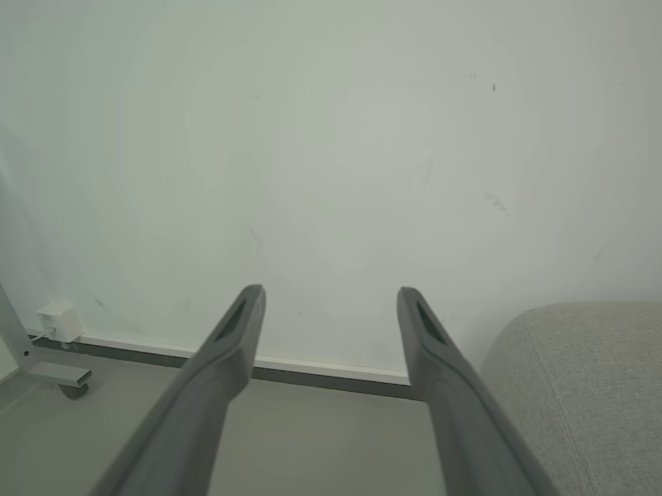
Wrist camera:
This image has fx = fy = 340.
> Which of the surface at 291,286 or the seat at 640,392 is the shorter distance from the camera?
The seat at 640,392
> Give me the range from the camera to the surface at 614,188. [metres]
About 0.474 metres
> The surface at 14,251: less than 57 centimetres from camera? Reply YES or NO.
NO
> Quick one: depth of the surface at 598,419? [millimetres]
About 267 millimetres
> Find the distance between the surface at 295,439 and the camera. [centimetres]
About 63.2 centimetres
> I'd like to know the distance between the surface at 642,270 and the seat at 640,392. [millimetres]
About 326 millimetres
